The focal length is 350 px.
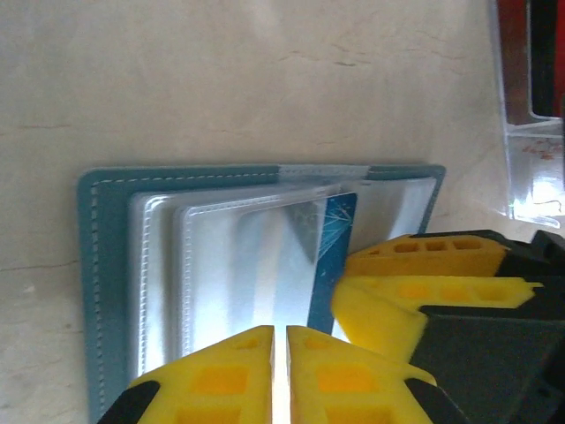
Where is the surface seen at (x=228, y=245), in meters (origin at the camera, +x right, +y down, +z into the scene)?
(-0.015, 0.010, 0.107)

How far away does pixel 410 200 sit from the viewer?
0.548 ft

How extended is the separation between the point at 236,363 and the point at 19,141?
66mm

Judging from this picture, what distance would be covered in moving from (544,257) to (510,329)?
0.059 m

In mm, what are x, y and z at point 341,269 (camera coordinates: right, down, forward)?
(26, 24, 144)

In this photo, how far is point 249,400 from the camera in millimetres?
58

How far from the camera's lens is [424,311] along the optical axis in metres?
0.103

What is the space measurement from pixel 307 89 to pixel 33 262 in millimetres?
92

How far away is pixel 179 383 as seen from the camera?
0.063 meters

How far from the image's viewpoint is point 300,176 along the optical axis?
124mm

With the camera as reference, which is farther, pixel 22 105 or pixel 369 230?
pixel 369 230

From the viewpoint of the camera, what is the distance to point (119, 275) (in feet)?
0.304

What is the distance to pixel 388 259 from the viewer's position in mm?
142

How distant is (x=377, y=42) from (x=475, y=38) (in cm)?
6.7

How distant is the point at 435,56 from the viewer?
145 mm

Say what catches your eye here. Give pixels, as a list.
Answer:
- clear sleeve (238, 265)

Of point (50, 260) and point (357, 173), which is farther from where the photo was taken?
point (357, 173)

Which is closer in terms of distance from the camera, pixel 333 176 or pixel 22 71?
pixel 22 71
